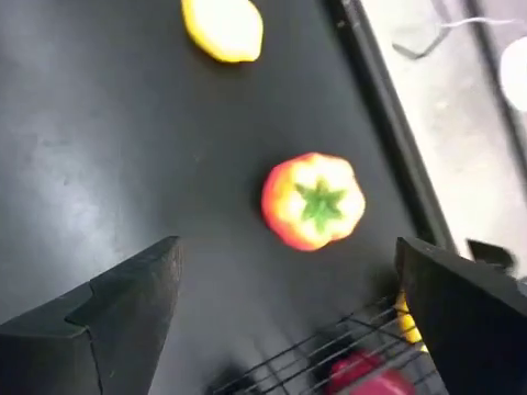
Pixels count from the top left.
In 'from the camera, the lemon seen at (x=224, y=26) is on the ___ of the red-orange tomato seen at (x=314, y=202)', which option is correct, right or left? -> left
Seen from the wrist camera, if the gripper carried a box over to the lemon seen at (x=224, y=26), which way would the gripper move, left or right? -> left
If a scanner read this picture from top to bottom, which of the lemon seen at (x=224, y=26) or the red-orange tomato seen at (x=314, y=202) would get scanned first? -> the lemon
